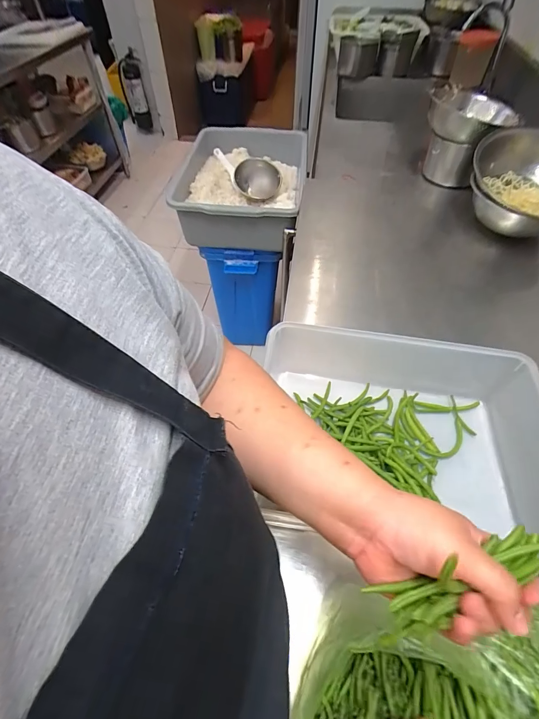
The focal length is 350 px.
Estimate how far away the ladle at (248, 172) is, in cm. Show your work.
Edge pixels: (214, 156), (279, 171)
Physical size ≈ 24.1 cm
Size in the image = √((279 − 214)² + (171 − 156)²) = 67 px
Distance from the camera = focal length × physical size / size in the image = 350 × 24.1 / 67 = 125.9 cm
